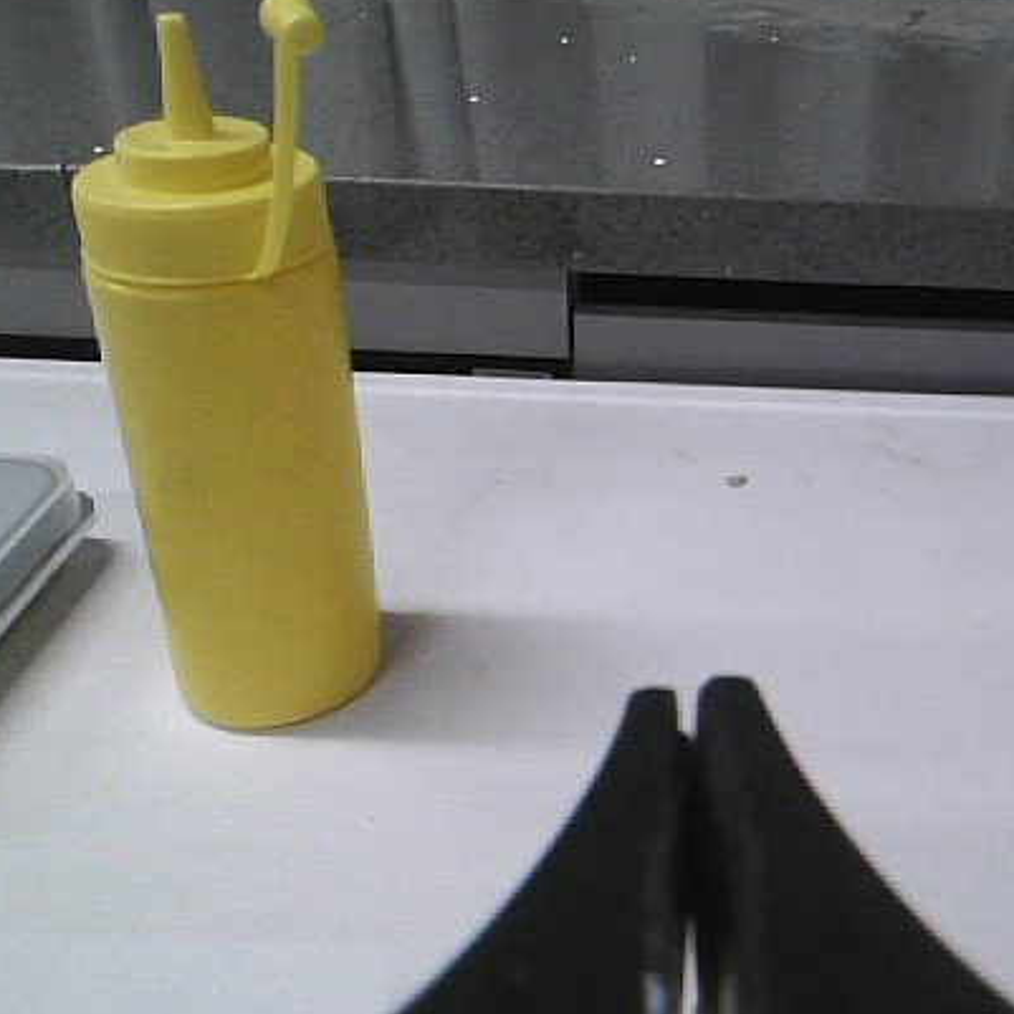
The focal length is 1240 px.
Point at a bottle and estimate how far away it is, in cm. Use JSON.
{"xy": [206, 228], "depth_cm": 30.2}
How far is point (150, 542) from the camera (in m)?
0.35
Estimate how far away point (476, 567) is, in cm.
45.6
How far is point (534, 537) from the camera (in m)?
0.47
